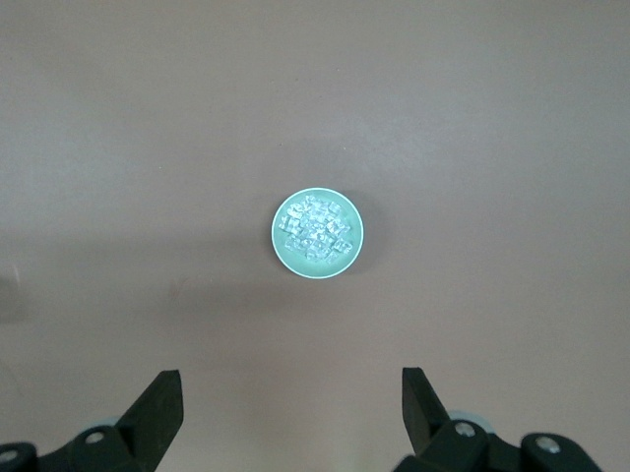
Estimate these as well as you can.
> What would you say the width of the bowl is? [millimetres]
138 millimetres
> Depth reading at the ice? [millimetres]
585 millimetres
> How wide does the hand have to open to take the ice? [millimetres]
100 millimetres
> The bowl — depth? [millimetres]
581 millimetres
